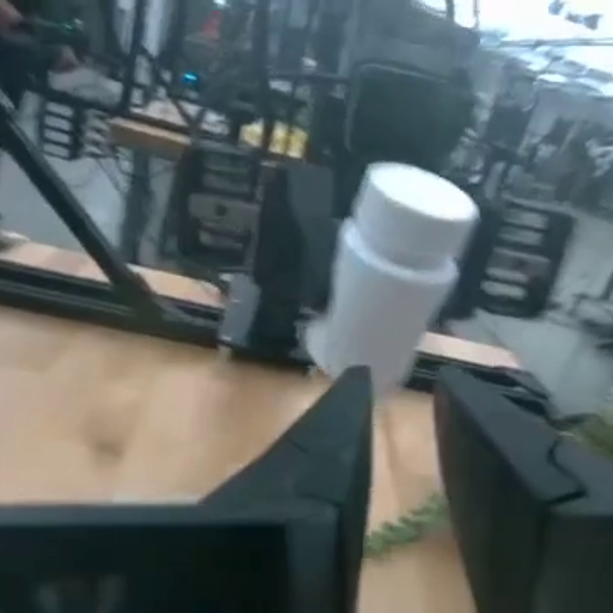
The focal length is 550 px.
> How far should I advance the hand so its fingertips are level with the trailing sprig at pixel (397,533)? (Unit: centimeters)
25.8
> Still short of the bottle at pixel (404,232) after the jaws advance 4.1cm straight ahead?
Yes
